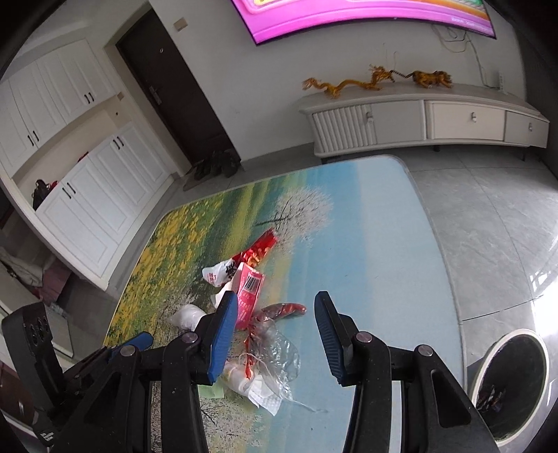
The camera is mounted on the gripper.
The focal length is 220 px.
Question: Find the depth of the spot at pixel (301, 370). Write numbers in words.
Answer: seven inches

Question: Can you tell how far the spot at pixel (149, 267) is from the camera? Write numbers in words.
Answer: sixteen inches

Question: Measure the straight-line distance from the spot at pixel (186, 361) to the spot at pixel (301, 370). Write numbers in words.
Answer: six inches

Question: Measured from the camera, is the spot at pixel (186, 361) farther than the spot at pixel (449, 252)?
Answer: no

Question: Range to the spot at pixel (157, 135)? Write numbers in words.
Answer: seventy-two inches

